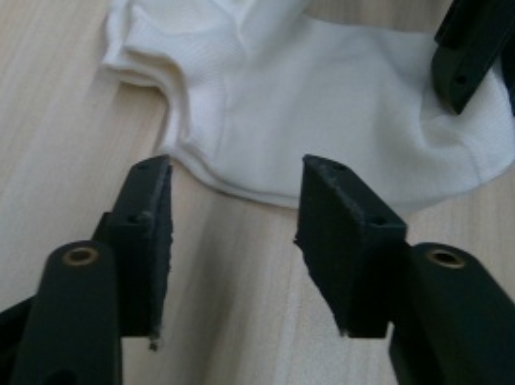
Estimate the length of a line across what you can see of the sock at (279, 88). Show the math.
True size ≈ 14.8 cm
Edge pixels: (109, 6), (478, 185)
Apparent size = √((478 − 109)² + (185 − 6)²) = 410 px
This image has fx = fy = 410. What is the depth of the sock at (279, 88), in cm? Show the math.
Depth = focal length × true size / apparent size = 410 × 14.8 / 410 = 14.8 cm
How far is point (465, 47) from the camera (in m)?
0.123
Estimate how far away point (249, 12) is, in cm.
16.4
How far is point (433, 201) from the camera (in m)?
0.129
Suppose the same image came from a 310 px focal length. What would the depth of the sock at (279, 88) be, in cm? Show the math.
Depth = focal length × true size / apparent size = 310 × 14.8 / 410 = 11.2 cm
